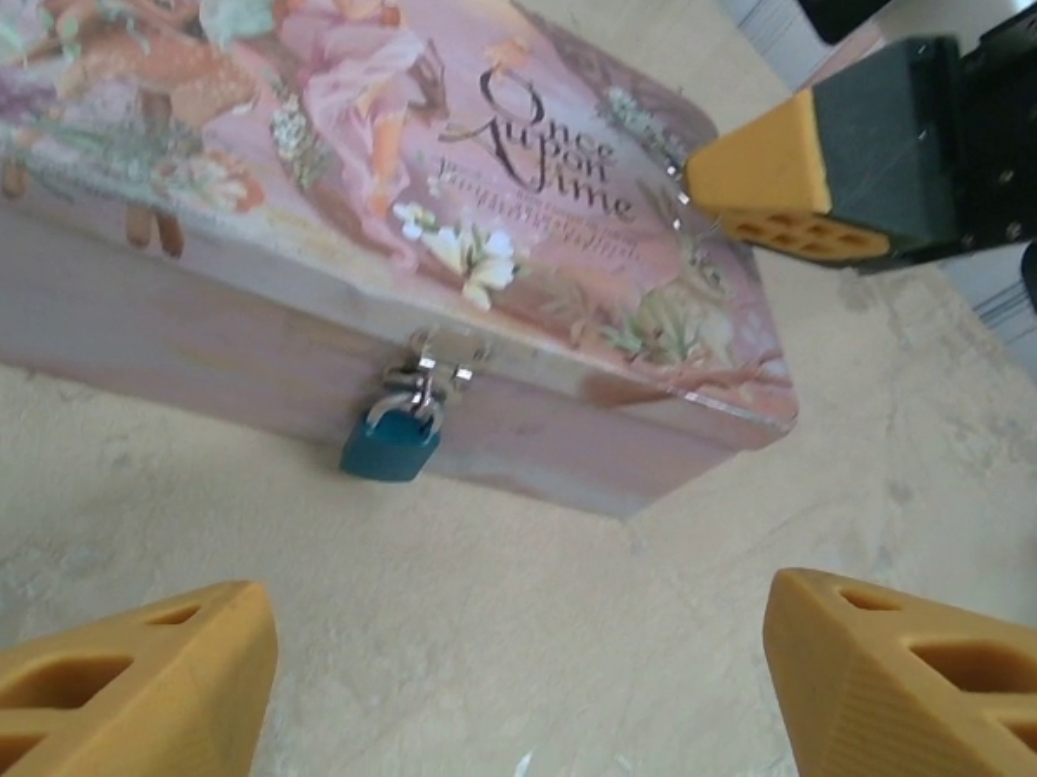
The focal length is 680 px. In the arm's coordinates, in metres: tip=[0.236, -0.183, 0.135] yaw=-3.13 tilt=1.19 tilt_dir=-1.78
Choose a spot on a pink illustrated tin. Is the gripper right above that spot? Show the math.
Pink illustrated tin: at (361, 172)
Spot straight below the gripper: (288, 739)
Error right in the image ≈ -0.029 m (measured parallel to the ground, though from here the point appears right of the landing spot)
Error up in the image ≈ 0.118 m
Image right, in the arm's axes = (cos(yaw), sin(yaw)) = (cos(-3.13), sin(-3.13)) = (-1.000, -0.012)
Image up, in the arm's axes = (-sin(yaw), cos(yaw)) = (0.012, -1.000)
Move = error right × image right + error up × image up = -0.029 × (-1.000, -0.012) + 0.118 × (0.012, -1.000) = (0.030, -0.118) m
Goal = tip + move = (0.236, -0.183) + (0.030, -0.118) = (0.266, -0.301) m
Distance to move = √(0.030² + (-0.118)²) = 0.122 m
Lined up (within 0.02 m)? 0.122 ≥ 0.02, so no
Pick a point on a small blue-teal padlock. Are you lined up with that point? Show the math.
Small blue-teal padlock: at (391, 441)
Spot straight below the gripper: (288, 739)
Error right in the image ≈ 0.006 m
Error up in the image ≈ 0.075 m
Image right, in the arm's axes = (cos(yaw), sin(yaw)) = (cos(-3.13), sin(-3.13)) = (-1.000, -0.012)
Image up, in the arm's axes = (-sin(yaw), cos(yaw)) = (0.012, -1.000)
Move = error right × image right + error up × image up = 0.006 × (-1.000, -0.012) + 0.075 × (0.012, -1.000) = (-0.005, -0.075) m
Goal = tip + move = (0.236, -0.183) + (-0.005, -0.075) = (0.231, -0.258) m
Distance to move = √((-0.005)² + (-0.075)²) = 0.075 m
Lined up (within 0.02 m)? 0.075 ≥ 0.02, so no
